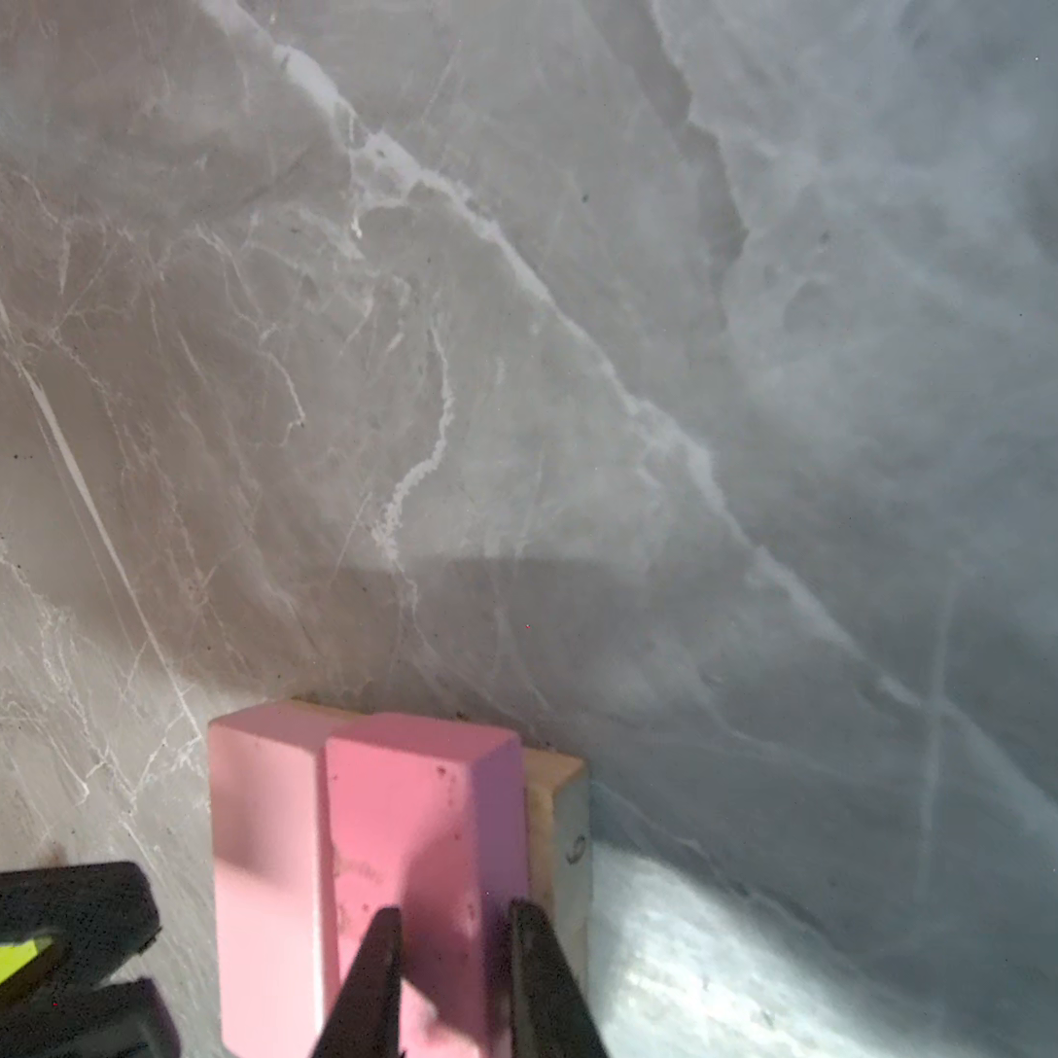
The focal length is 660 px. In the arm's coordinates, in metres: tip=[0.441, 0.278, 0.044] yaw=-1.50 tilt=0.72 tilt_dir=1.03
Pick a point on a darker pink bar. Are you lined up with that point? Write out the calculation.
Darker pink bar: pixel (425, 818)
Going straight down, the gripper lands at: (450, 940)
Offset right in the image: about -0.003 m
Offset up in the image: about 0.017 m
Image right, in the arm's axes = (cos(yaw), sin(yaw)) = (cos(-1.50), sin(-1.50)) = (0.071, -0.997)
Image up, in the arm's axes = (-sin(yaw), cos(yaw)) = (0.997, 0.071)
Move = offset right * image right + offset up * image up = -0.003 * (0.071, -0.997) + 0.017 * (0.997, 0.071) = (0.017, 0.004) m
Target = tip + move = (0.441, 0.278) + (0.017, 0.004) = (0.458, 0.282) m
Distance to move = sqrt(0.017^2 + 0.004^2) = 0.017 m
Lined up (within 0.02 m)? 0.017 < 0.02, so yes
